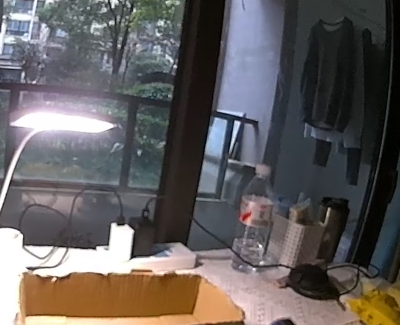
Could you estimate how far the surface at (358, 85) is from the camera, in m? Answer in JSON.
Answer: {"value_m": 1.66}
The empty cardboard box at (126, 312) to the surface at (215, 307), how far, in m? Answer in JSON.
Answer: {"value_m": 0.13}
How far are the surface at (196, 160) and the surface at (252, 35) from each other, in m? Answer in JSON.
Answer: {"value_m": 2.19}
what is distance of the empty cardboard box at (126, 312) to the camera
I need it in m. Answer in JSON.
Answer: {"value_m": 0.42}
